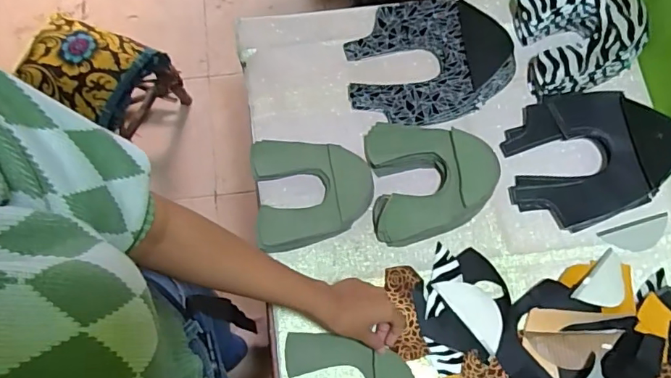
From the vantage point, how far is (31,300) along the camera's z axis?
0.218 metres

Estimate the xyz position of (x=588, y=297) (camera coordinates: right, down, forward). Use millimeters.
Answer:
(323, 139, 631)

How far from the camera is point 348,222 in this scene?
0.673 metres

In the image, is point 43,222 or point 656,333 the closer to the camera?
point 43,222

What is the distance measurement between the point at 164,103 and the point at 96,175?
1.280m

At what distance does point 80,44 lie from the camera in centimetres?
118.0

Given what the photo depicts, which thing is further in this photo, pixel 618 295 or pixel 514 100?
pixel 514 100

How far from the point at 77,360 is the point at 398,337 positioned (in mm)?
453

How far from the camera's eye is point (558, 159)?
2.359ft

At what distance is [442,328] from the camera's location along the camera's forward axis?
0.647 meters

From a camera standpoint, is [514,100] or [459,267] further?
[514,100]

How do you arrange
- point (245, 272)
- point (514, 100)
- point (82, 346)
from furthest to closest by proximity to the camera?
point (514, 100), point (245, 272), point (82, 346)

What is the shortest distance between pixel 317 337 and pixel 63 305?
0.439 m

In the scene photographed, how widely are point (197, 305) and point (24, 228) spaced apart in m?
0.272

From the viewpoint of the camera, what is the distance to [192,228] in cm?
43.8

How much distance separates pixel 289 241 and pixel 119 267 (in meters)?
0.382

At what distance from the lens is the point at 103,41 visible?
1.185 metres

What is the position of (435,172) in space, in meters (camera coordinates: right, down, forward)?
(0.145, -0.024, 0.722)

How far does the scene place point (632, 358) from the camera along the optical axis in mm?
613

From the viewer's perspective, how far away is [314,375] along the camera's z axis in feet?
2.048

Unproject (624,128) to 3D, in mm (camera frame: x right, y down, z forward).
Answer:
(402, -83, 699)

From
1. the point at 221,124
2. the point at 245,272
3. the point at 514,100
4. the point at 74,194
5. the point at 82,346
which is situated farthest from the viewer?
the point at 221,124

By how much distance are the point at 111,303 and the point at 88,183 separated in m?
0.089
